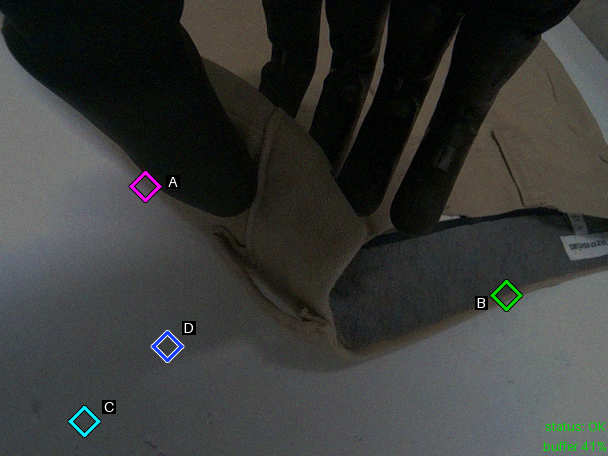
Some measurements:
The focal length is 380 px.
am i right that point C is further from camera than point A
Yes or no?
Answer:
No
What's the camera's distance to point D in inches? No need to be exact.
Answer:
I'd say 5 in.
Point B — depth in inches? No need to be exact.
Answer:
It's roughly 8 in from the lens.
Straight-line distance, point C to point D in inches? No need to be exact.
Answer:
roughly 1 in
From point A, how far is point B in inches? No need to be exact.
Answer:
I get 7 in.
